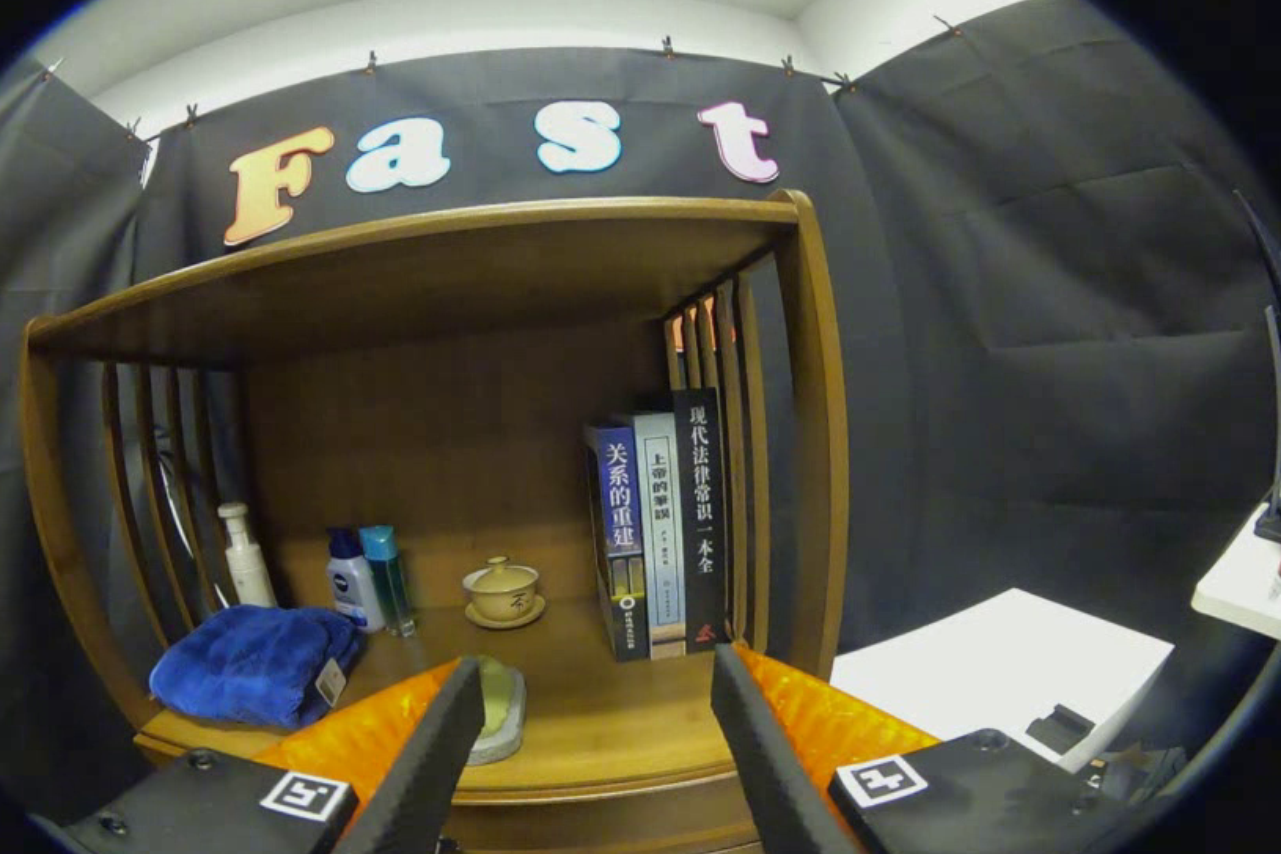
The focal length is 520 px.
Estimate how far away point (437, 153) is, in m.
0.92
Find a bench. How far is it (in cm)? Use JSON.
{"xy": [609, 744], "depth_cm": 33.4}
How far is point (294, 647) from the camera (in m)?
0.39
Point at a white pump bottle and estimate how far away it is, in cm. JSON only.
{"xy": [245, 557], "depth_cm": 50.3}
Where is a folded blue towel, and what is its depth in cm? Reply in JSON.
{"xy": [258, 666], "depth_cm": 35.2}
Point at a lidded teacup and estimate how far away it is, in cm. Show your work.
Location: (502, 592)
Endpoints: (466, 593), (543, 593)
Span in pixels = 543 - 466 = 77 px
Real span ≈ 8.9 cm
Depth = focal length * real span / span in pixels = 520 * 8.9 / 77 = 60.1 cm
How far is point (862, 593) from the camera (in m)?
1.06
